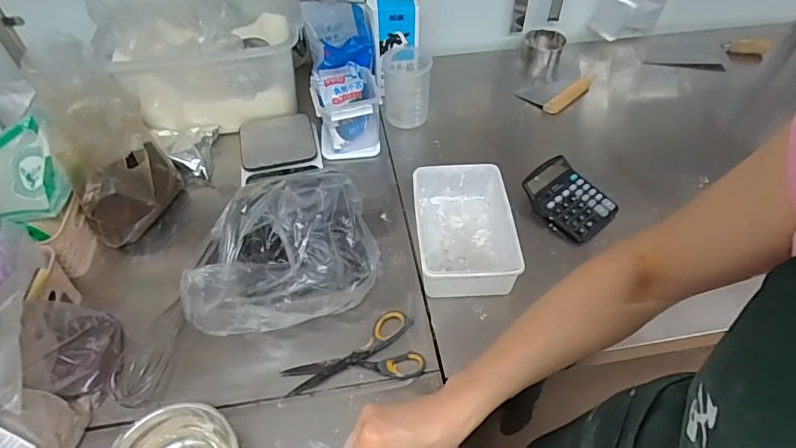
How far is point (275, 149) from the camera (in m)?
0.889
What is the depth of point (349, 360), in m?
0.654
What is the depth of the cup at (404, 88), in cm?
97.7
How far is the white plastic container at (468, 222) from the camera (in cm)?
76.5
